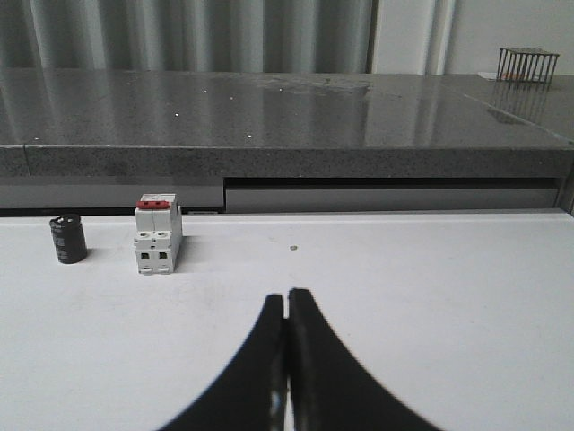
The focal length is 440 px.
Question: pixel (314, 347) further than 0.14 m from cam
Answer: Nope

Question: Calculate the distance from pixel (94, 282) to pixel (143, 139). Report lengths in meters. Roughly is fine. Tell me briefly.
Answer: Around 0.19 m.

Question: What's the distance to pixel (30, 60) from the camera position (meters)? Roughly is fine. Tell me briefly.
Answer: 1.05 m from the camera.

Question: which one closer to camera, pixel (329, 177) or pixel (94, 282)? Tell me briefly.
Answer: pixel (94, 282)

Question: which is nearer, pixel (143, 139) or pixel (230, 24)
Answer in a sentence.
Answer: Pixel (143, 139) is closer to the camera.

Question: how far away is pixel (392, 194) from the camera in this shot
Report lengths in meters. Roughly is fine. Answer in a sentence.
Answer: Pixel (392, 194) sits about 0.60 m away.

Question: Distance of pixel (30, 60) relative to pixel (392, 194) (meters)? Roughly is fine. Answer in a sentence.
Answer: It's about 0.93 m.

Question: Quick check: how far is pixel (329, 177) from pixel (230, 24) (meters)? Roughly is fine. Tell me briefly.
Answer: ~0.63 m

